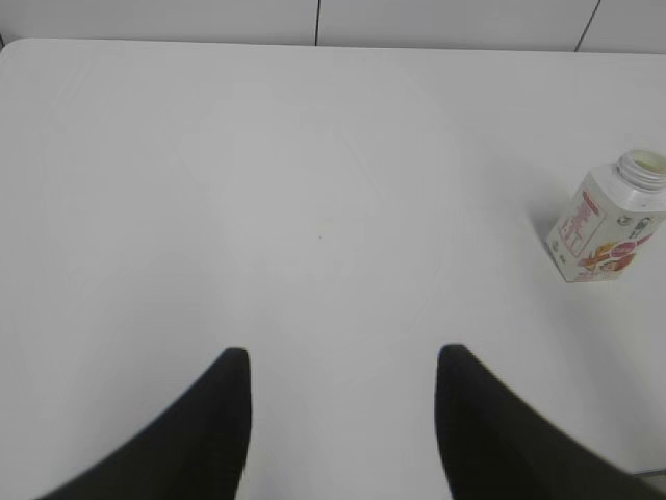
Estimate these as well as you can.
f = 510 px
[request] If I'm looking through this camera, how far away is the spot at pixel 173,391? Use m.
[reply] Its depth is about 0.317m.
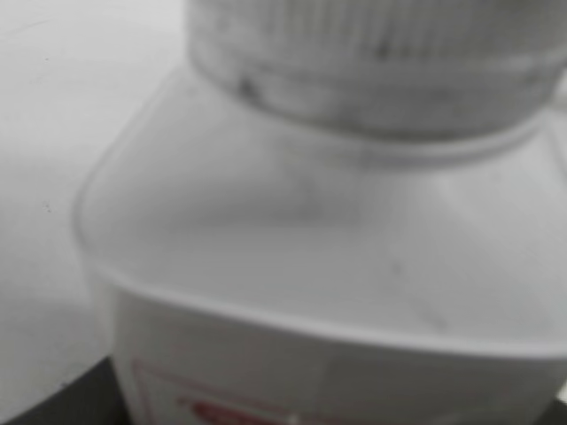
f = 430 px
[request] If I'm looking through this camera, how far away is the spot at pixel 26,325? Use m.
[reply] Its depth is about 0.149m.
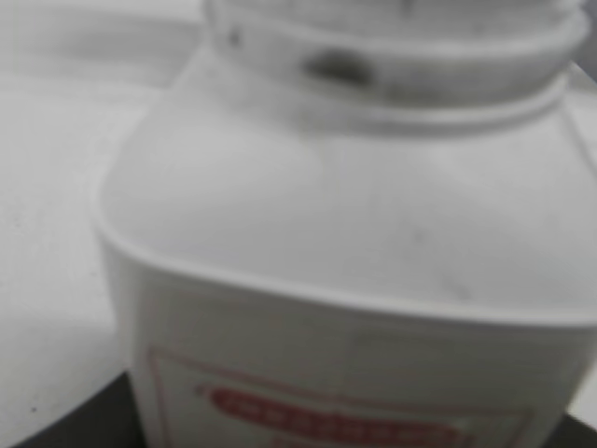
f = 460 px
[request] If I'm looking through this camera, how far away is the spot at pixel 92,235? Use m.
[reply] Its depth is about 0.184m.
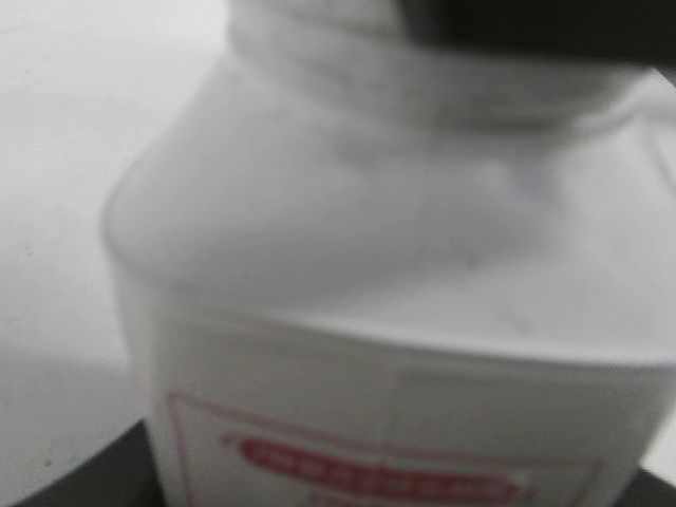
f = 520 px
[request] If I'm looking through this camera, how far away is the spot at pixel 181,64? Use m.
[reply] Its depth is about 0.299m.
